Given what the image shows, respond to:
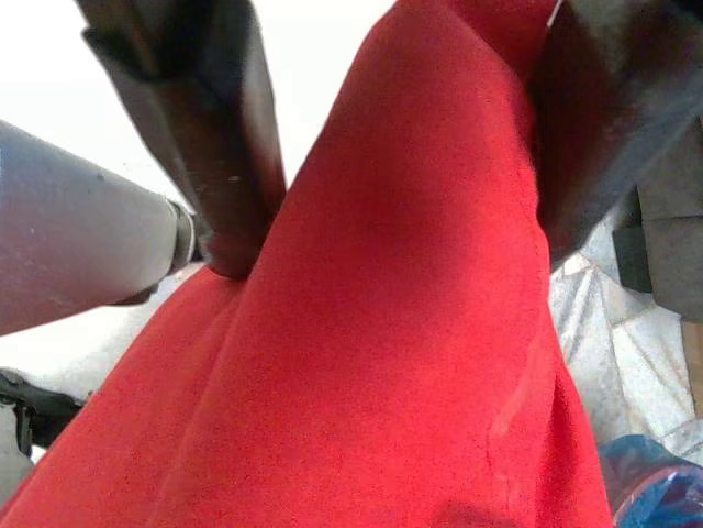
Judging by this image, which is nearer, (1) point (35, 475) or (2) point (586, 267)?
(1) point (35, 475)

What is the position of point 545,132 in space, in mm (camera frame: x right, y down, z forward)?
(29, -21, 66)

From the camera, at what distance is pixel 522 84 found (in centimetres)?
7.2

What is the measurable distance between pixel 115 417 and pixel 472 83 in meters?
0.087

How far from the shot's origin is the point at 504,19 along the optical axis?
7.4cm

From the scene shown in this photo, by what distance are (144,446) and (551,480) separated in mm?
75

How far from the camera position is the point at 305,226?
0.062 meters

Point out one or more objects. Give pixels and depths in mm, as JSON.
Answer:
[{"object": "red pillow", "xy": [374, 364], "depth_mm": 57}]

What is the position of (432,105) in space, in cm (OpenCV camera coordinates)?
(1.2, -2.5, 6.5)

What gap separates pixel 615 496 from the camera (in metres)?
0.579

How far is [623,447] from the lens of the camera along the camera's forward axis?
64.6cm

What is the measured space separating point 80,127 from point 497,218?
26.95 inches

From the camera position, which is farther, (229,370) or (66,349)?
(66,349)

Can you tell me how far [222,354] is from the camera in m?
0.064

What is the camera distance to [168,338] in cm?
9.0

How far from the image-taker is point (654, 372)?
935mm

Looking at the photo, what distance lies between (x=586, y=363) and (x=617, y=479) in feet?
1.027

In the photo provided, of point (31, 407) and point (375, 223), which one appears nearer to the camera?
point (375, 223)
